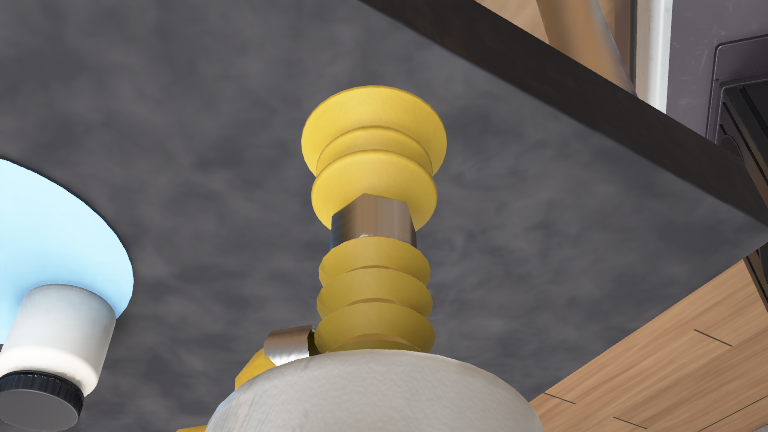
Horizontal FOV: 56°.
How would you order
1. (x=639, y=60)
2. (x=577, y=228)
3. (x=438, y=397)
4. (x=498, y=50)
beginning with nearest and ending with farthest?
(x=438, y=397) → (x=498, y=50) → (x=577, y=228) → (x=639, y=60)

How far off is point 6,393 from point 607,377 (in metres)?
1.82

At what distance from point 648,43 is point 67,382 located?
0.83 meters

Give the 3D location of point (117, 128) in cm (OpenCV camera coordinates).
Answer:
(-16.2, -5.3, 43.9)

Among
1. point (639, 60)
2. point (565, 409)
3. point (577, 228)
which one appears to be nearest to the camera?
point (577, 228)

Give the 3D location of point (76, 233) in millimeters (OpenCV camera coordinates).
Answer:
(-214, 12, 502)

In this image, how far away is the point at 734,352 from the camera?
1.96 m

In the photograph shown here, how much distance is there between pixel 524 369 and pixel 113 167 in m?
0.38

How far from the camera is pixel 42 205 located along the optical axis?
482 millimetres

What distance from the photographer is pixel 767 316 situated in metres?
1.84

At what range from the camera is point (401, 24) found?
0.39m

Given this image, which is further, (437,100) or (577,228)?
(577,228)

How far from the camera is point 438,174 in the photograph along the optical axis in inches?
18.46

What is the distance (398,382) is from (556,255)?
47.5 centimetres

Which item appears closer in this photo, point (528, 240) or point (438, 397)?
point (438, 397)

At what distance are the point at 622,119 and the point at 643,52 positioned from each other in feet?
1.99

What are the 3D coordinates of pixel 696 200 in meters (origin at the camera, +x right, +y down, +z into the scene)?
(0.211, -0.010, 0.488)

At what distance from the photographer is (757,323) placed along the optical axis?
185.9cm

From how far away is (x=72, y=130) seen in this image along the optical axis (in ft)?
1.44

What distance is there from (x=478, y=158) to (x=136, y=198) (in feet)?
0.75

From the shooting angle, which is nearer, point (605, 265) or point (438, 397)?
point (438, 397)

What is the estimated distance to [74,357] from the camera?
511 millimetres

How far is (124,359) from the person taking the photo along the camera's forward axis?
0.62 metres
